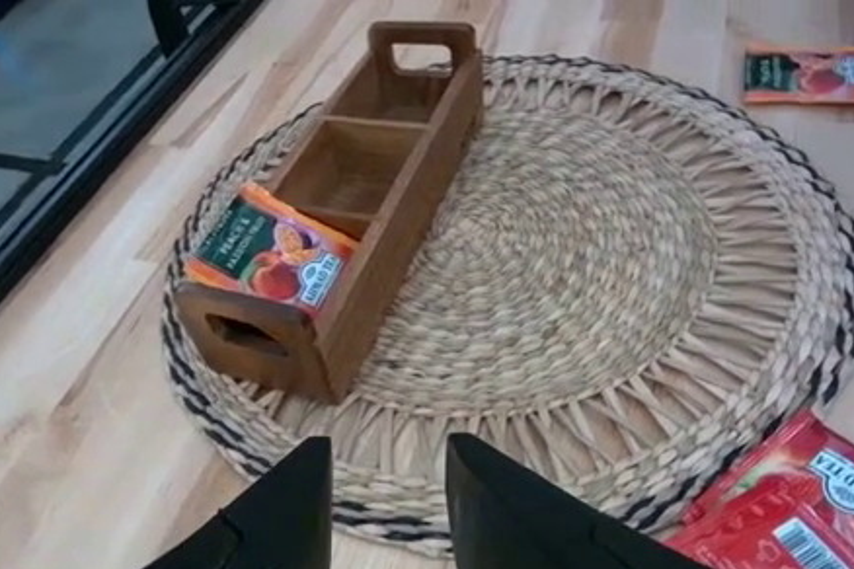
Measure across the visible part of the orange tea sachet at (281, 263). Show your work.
True span ≈ 6.2 cm
Endpoints: (217, 228), (328, 290)
Span in the image = √((328 − 217)² + (290 − 228)²) = 127 px
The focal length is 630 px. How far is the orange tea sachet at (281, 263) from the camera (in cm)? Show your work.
Distance = focal length × true span ÷ span in the image = 630 × 6.2 ÷ 127 = 30.8 cm
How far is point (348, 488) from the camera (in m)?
0.29
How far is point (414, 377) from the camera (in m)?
0.32
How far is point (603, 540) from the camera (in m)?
0.07
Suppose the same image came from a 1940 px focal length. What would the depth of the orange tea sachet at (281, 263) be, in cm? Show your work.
Distance = focal length × true span ÷ span in the image = 1940 × 6.2 ÷ 127 = 94.7 cm
